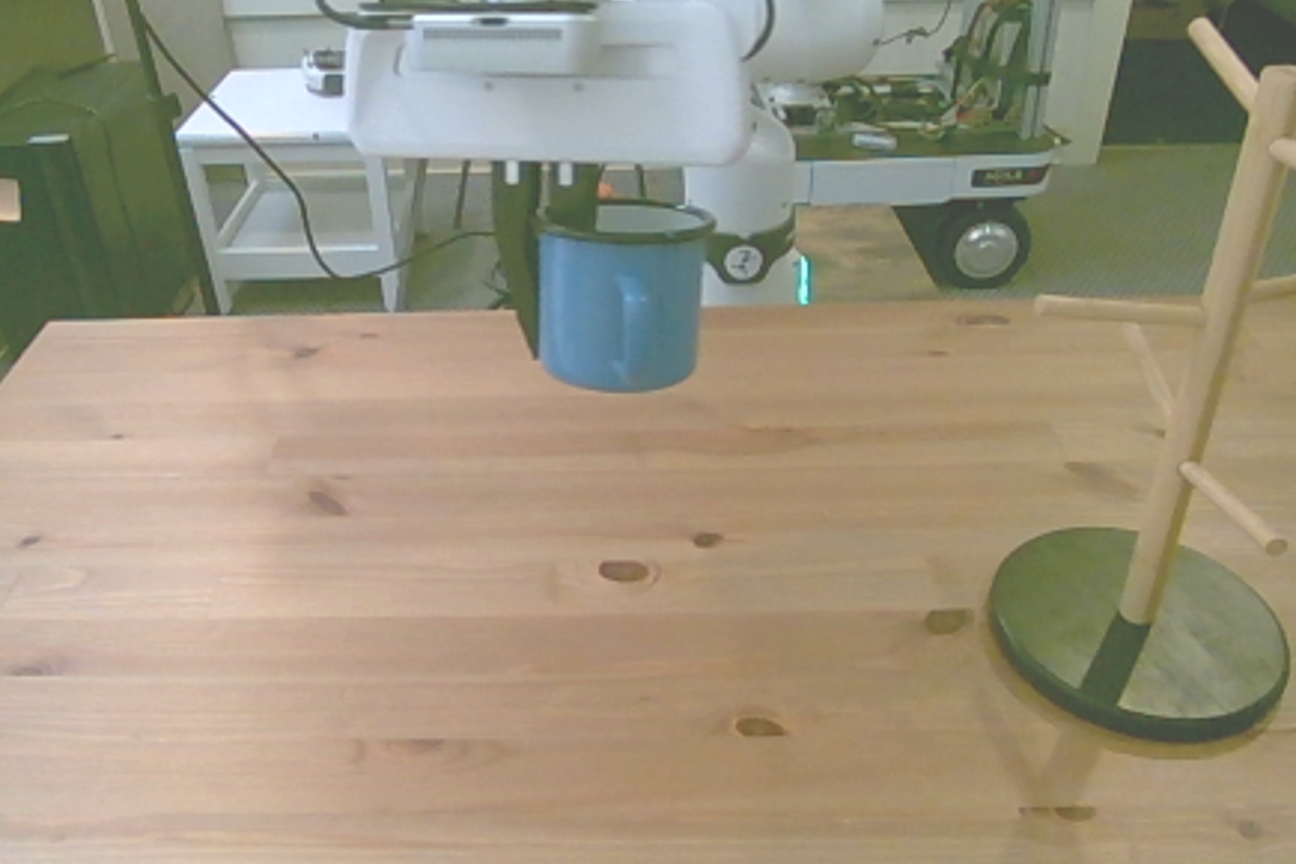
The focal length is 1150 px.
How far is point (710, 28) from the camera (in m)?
0.514
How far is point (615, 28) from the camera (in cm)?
52.6
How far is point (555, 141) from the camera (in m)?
0.548
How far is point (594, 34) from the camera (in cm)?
53.2
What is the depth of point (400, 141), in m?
0.571
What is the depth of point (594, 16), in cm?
52.7
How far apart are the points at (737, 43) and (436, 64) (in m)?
0.143
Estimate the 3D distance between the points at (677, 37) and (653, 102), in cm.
3.0
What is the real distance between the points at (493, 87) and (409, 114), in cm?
4.5
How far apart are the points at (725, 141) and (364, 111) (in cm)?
17.9
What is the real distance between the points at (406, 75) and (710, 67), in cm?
14.9
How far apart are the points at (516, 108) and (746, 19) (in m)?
0.113
